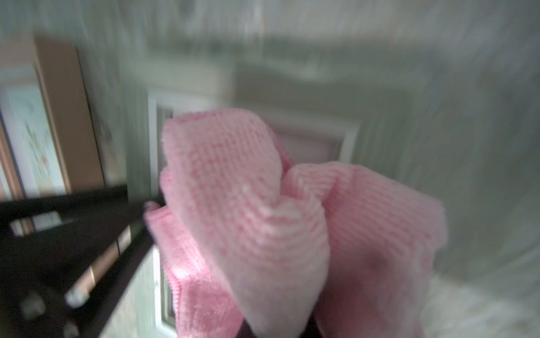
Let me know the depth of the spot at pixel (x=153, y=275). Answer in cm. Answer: Close to 15.7 centimetres.
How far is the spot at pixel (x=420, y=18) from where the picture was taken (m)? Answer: Roughly 0.071 metres.
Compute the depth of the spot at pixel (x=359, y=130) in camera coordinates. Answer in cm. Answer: About 8.5 centimetres.
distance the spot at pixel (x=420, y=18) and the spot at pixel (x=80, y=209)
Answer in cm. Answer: My estimate is 18.5 centimetres.
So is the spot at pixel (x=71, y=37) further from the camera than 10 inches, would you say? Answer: Nope.
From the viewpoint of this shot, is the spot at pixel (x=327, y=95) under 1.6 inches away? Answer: Nope.
